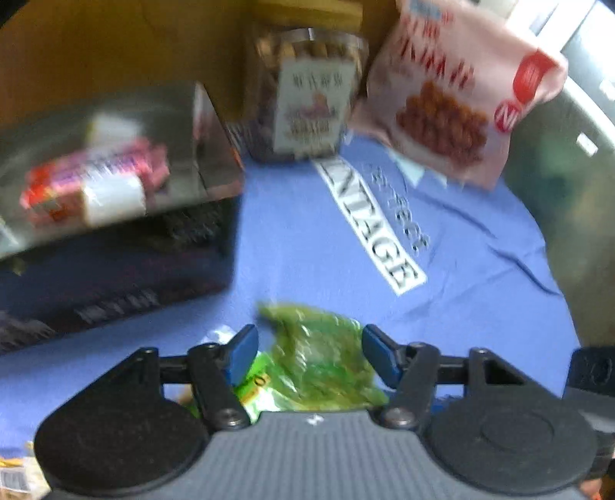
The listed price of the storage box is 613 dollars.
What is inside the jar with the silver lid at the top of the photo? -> The jar's lid is gold, not silver.
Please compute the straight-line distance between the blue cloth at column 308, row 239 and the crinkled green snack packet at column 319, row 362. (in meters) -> approx 0.09 m
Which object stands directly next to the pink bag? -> The glass jar.
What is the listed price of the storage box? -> The listed price of the storage box is 613 dollars.
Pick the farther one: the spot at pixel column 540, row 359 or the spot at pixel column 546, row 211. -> The spot at pixel column 546, row 211 is more distant.
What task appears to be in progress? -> Picking up a green packet.
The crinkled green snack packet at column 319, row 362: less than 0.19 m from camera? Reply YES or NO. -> YES.
